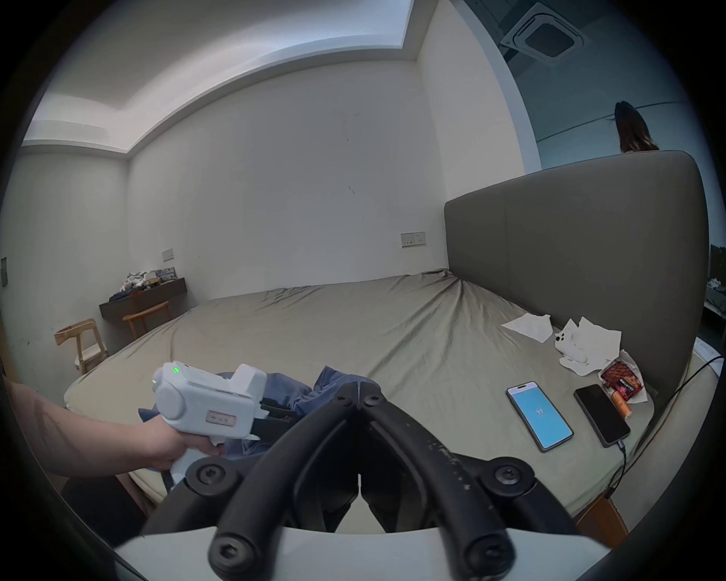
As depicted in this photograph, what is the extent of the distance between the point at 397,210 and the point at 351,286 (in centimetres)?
61.9

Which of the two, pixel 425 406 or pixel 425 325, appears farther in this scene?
pixel 425 325

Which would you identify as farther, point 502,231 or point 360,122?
point 360,122

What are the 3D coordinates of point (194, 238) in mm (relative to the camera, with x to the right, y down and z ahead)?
(-1446, -456, 1436)

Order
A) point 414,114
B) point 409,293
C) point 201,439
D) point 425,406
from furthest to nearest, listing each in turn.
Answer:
point 414,114, point 409,293, point 425,406, point 201,439

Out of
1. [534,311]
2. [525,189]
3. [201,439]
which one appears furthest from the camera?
[534,311]

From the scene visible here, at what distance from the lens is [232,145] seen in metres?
1.254

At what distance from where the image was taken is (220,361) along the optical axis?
1.943ft

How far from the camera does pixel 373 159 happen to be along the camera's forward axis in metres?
1.329

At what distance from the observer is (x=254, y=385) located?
0.776 feet

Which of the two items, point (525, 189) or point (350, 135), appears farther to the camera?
point (350, 135)

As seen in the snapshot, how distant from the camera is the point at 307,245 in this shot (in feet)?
4.846

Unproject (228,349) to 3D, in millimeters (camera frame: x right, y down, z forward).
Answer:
(-498, 215, 678)

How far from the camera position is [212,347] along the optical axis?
0.698 m

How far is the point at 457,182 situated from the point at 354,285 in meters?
0.962

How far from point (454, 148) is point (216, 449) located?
162.5cm

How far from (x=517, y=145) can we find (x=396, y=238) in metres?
0.996

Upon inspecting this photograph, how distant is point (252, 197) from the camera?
137.7 cm

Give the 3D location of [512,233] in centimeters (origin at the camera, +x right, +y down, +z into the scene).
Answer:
(57.6, -22.0, 67.8)

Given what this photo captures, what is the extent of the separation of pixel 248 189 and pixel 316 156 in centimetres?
57.2

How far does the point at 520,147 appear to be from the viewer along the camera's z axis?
1.842ft

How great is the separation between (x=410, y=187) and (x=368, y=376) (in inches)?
52.35

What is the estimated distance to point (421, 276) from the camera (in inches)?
55.81
